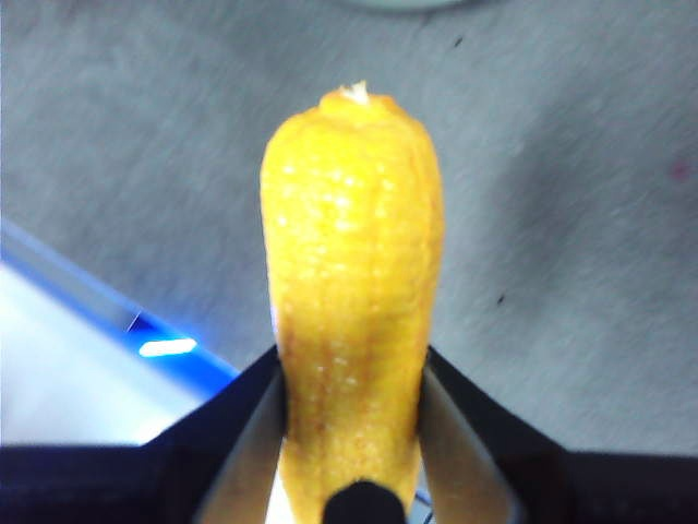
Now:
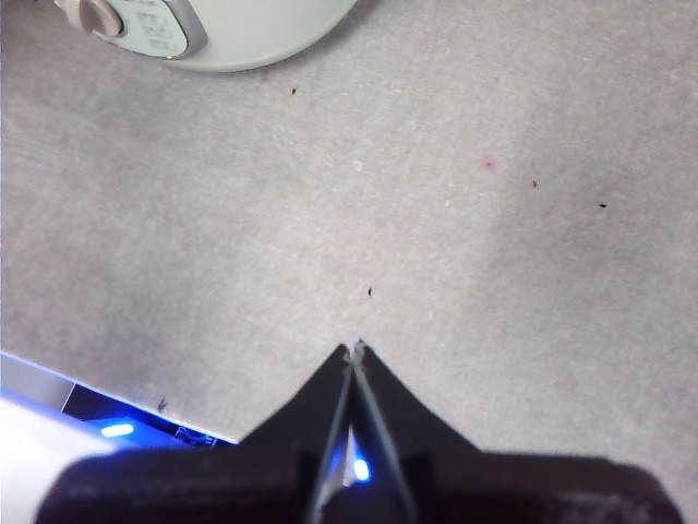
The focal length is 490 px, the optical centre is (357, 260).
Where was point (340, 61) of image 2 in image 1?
[521, 13]
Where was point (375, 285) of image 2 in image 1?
[511, 290]
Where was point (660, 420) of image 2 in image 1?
out of view
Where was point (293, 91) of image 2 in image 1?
[458, 42]
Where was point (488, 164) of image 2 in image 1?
[678, 170]
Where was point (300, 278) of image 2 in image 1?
hidden
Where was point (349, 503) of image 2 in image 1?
on the gripper
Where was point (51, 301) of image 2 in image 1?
[164, 244]
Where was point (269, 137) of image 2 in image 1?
[420, 96]
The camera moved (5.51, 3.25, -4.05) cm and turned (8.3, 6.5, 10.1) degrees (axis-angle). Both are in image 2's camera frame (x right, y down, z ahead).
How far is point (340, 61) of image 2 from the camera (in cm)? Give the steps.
Match in image 1: (521, 13)
Lens distortion: small
Without the rotation = (521, 13) rotated by (-8.3, -6.5, -10.1) degrees = (418, 83)
Disparity in x = 418 − 340 = 78 px
Pixels from centre = 418 − 357 = 61 px
Depth = (focal length × move right − pixels from centre × move ahead) / disparity = (490 × 5.51 − 61 × (-4.05)) / 78 = (2699.9 − (-247.05)) / 78 = 2946.95 / 78 = 37.8 cm
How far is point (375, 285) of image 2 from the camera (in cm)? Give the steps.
Match in image 1: (511, 290)
Lens distortion: small
Without the rotation = (511, 290) rotated by (-8.3, -6.5, -10.1) degrees = (463, 338)
Disparity in x = 463 − 375 = 88 px
Pixels from centre = 463 − 357 = 106 px
Depth = (focal length × move right − pixels from centre × move ahead) / disparity = (490 × 5.51 − 106 × (-4.05)) / 88 = (2699.9 − (-429.3)) / 88 = 3129.2 / 88 = 35.6 cm
